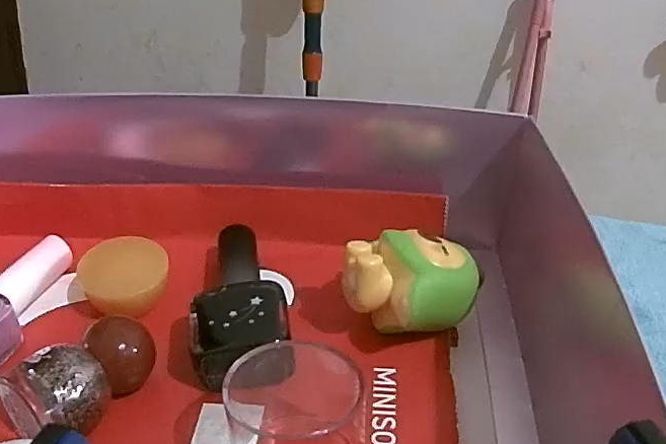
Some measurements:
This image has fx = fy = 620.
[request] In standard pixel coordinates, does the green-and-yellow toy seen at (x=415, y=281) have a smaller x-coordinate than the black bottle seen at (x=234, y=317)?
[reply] no
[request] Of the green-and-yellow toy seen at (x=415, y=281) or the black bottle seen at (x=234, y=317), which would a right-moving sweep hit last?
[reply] the green-and-yellow toy
